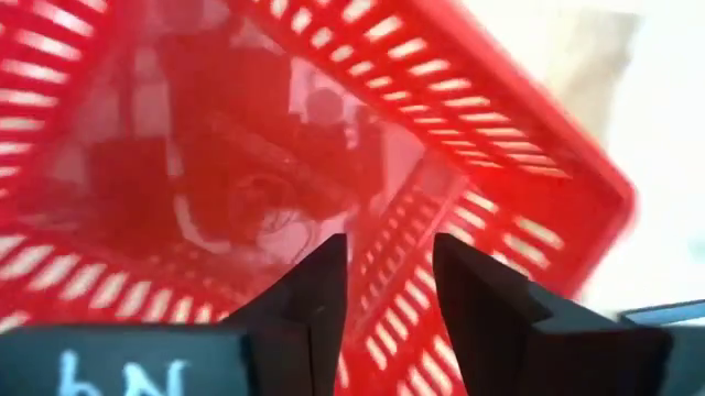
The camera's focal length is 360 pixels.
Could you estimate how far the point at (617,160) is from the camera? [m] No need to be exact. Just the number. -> 0.16
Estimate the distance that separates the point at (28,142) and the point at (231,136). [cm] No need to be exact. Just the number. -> 5
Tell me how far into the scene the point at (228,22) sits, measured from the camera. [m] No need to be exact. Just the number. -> 0.11
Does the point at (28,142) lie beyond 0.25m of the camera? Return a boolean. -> False
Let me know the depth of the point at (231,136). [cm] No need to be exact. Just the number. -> 12
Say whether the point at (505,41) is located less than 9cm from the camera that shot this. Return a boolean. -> False
